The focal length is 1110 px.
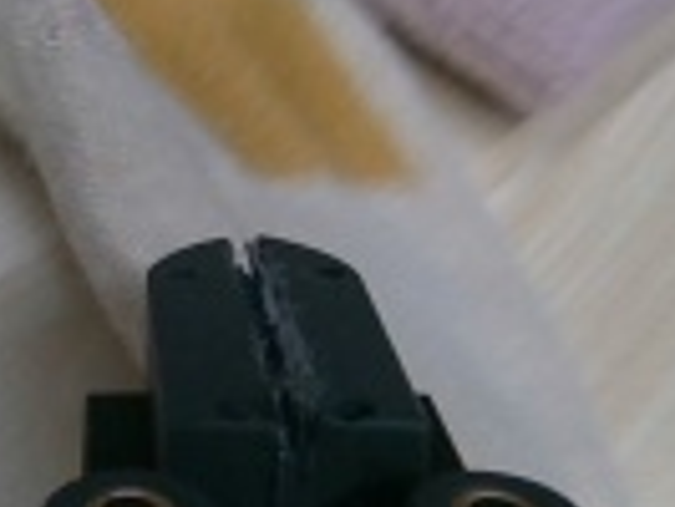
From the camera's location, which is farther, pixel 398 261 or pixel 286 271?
pixel 398 261

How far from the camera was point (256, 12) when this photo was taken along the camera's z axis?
184 millimetres

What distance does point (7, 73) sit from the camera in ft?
0.541

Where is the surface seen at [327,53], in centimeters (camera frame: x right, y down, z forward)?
(-0.2, -3.3, 18.5)

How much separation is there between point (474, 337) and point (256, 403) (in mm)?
92

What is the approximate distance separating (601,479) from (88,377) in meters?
0.077

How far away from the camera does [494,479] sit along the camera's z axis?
0.081 m

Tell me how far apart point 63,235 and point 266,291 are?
0.071 meters

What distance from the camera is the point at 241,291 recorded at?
0.110 meters

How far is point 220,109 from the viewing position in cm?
17.5

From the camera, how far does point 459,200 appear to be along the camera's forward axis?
0.620ft

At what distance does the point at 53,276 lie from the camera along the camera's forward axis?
0.167 meters

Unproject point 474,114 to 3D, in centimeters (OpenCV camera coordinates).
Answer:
(2.4, -2.6, 20.9)

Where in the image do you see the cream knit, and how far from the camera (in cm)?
(266,164), 17.3 cm

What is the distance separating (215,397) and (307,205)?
89 mm

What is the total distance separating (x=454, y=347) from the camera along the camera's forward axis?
17.0 cm

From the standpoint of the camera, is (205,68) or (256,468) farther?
(205,68)

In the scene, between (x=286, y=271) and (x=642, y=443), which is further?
(x=642, y=443)
